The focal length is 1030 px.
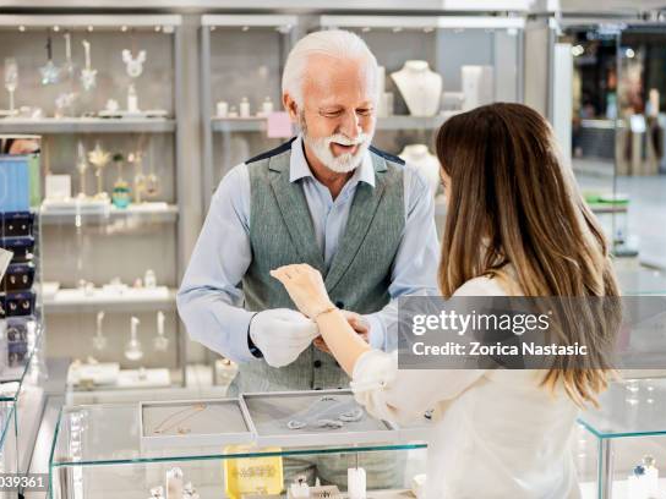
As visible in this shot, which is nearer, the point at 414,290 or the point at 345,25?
the point at 414,290

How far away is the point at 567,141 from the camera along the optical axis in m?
6.01

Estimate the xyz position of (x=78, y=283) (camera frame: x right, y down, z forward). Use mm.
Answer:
(-1444, 191, 5856)

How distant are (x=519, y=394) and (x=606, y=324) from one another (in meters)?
0.19

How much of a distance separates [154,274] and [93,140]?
840 mm

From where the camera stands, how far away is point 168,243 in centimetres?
594

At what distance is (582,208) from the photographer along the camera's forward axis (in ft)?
5.47

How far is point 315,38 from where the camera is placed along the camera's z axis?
100 inches

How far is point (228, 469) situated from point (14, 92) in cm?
425

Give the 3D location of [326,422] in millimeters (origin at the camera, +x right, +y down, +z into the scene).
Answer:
(-13, 344, 2045)

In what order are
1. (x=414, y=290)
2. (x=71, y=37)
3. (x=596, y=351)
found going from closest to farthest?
1. (x=596, y=351)
2. (x=414, y=290)
3. (x=71, y=37)

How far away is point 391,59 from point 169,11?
1280mm

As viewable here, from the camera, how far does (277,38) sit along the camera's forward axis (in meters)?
5.87

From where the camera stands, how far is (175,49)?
18.7 feet

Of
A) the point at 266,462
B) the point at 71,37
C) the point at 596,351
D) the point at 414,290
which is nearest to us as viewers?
the point at 596,351

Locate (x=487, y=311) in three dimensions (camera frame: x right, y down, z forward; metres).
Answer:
(0.25, 0.10, 1.68)

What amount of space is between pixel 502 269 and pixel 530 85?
464cm

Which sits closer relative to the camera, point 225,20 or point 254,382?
point 254,382

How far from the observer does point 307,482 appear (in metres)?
2.04

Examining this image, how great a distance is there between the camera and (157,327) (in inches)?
234

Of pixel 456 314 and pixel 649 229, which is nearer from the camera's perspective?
pixel 456 314

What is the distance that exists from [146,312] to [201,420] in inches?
155

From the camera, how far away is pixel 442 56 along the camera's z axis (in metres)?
5.94
